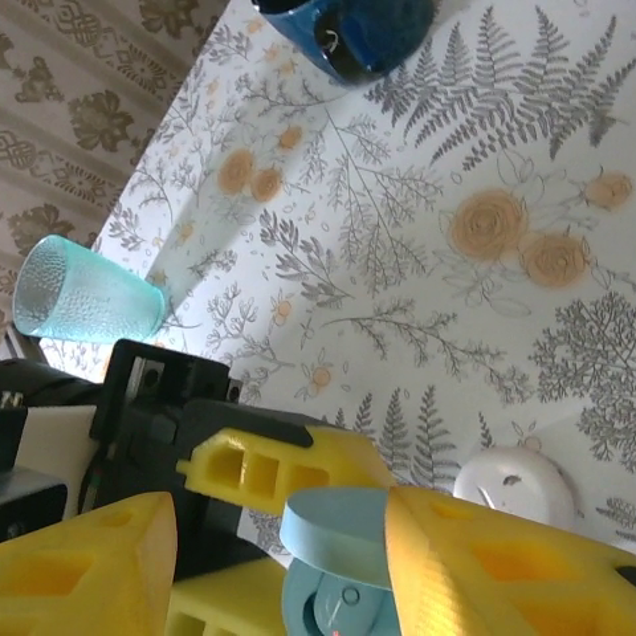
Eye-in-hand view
Which way would a fan aimed from the lid @ (345, 537) at the teal tumbler @ (86, 294) push the air, right or left as seen by the camera?
Answer:
Left.
Suppose the camera were aimed squarely at the teal tumbler @ (86, 294). Which way, left or right, should it pan to center the lid @ (345, 537)?
Answer:
Right.
Suppose a depth sensor's output is colored so far things are bright and near things are dark. Which of the lid @ (345, 537) or the teal tumbler @ (86, 294) shows up brighter?
Answer:
The teal tumbler.
